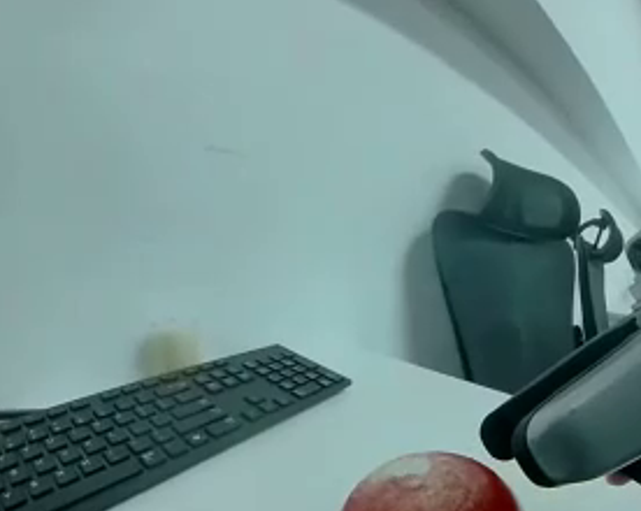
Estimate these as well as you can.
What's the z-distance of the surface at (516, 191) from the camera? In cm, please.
Depth: 69.9 cm.

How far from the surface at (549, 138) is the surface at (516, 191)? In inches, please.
Best guess: 19.8 in.

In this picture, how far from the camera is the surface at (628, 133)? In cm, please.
110.9 cm from the camera.

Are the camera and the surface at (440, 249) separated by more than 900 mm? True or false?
false

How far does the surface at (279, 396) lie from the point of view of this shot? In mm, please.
About 336 mm from the camera.

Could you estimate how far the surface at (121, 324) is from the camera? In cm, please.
Around 41.2 cm.

